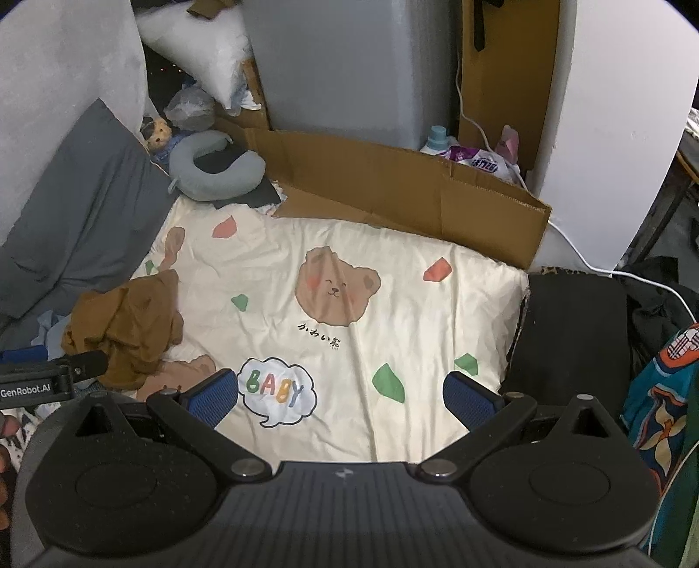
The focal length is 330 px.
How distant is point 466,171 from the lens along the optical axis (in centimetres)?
63.8

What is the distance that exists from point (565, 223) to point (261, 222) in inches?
30.38

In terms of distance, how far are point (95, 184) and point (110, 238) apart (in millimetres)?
167

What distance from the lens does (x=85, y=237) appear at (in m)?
0.675

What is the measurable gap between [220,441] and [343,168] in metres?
0.855

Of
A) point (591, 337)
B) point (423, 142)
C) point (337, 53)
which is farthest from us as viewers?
point (423, 142)

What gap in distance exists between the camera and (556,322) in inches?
20.07

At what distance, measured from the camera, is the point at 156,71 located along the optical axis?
0.731 m

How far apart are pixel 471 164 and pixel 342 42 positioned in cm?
40.6

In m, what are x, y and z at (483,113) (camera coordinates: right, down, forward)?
(0.388, -0.530, 0.769)

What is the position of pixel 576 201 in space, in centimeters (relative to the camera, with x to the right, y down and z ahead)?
(45.3, -19.3, 51.3)

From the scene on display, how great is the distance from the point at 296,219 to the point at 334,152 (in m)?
0.216

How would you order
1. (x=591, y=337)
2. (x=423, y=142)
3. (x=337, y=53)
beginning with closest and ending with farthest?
(x=591, y=337), (x=337, y=53), (x=423, y=142)

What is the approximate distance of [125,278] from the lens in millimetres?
824

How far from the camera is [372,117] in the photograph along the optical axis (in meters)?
0.703

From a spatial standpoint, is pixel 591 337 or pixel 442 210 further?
pixel 442 210

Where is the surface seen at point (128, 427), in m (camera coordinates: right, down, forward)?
(-0.053, 0.031, 0.061)

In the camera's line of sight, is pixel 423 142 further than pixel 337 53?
Yes

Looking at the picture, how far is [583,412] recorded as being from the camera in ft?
0.228

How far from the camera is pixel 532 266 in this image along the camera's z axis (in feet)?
2.264

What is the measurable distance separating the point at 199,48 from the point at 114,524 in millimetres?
1013

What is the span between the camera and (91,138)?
2.018 ft
